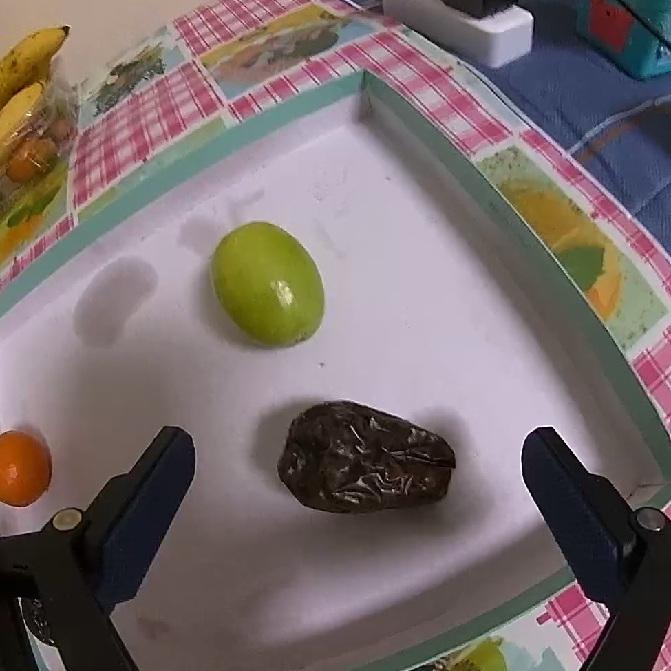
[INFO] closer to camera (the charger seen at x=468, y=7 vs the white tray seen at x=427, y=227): white tray
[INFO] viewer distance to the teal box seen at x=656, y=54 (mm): 186
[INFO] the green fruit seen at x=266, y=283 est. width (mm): 37
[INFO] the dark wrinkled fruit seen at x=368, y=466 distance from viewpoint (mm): 125
